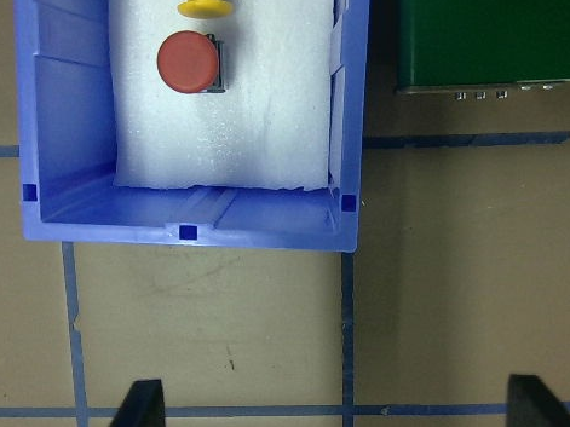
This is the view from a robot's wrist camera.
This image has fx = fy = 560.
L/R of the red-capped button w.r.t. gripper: left
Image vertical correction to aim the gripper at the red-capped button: up
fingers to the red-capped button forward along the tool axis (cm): 20
